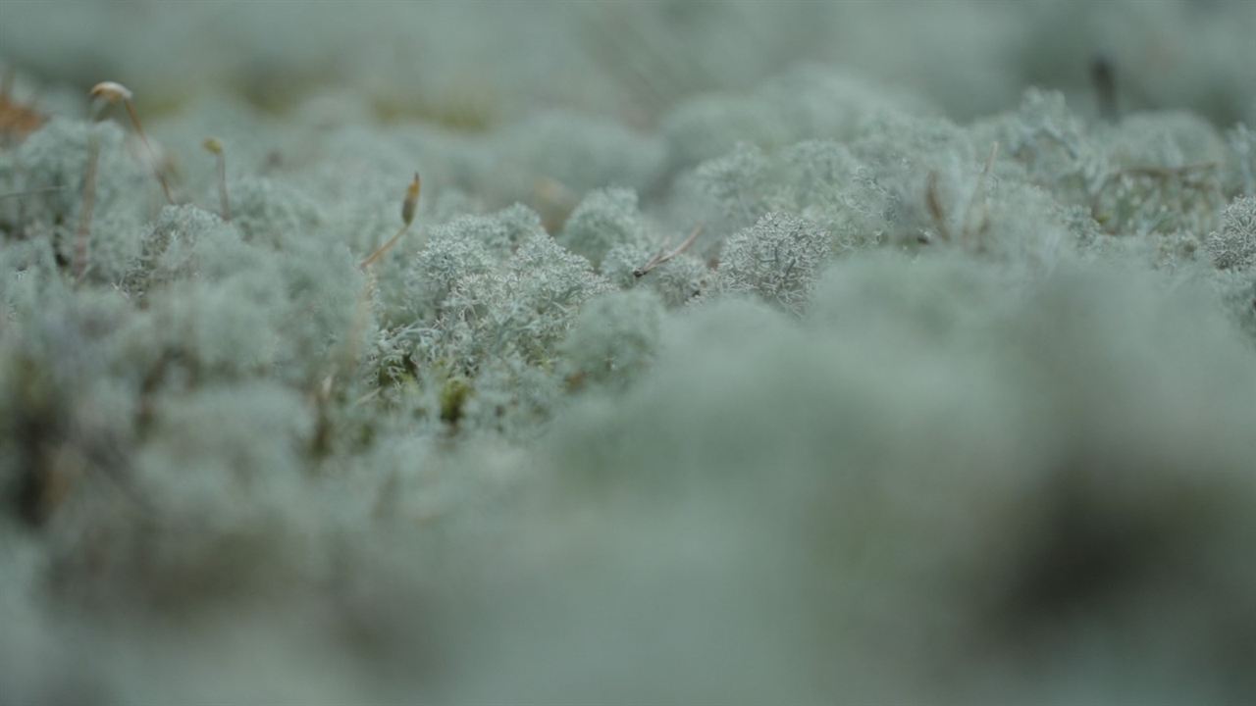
[request] Estimate how far from the lens the small brown sprout at x=126, y=101 is. Report lengths in centimetres.
[reply] ~26.3 cm.
[request] How long is the slender dry stick at x=85, y=210 in centimetres?
[reply] ~2.4 cm.
[request] Camera distance of the slender dry stick at x=85, y=210 in centimetres?
[reply] ~23.7 cm.
